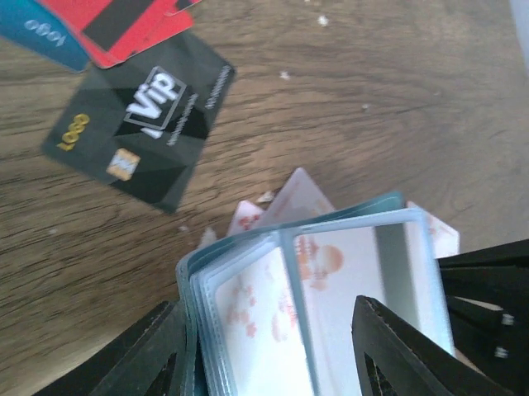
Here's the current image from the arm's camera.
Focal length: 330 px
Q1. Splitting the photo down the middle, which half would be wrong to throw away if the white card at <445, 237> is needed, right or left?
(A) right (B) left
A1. (A)

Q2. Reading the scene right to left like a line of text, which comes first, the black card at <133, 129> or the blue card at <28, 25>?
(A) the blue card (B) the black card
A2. (B)

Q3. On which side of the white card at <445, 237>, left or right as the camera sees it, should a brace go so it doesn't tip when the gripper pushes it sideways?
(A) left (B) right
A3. (B)

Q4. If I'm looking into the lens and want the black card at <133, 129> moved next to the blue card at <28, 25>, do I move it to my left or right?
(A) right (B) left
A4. (A)

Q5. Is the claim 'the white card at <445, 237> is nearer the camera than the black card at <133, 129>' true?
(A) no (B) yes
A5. (A)

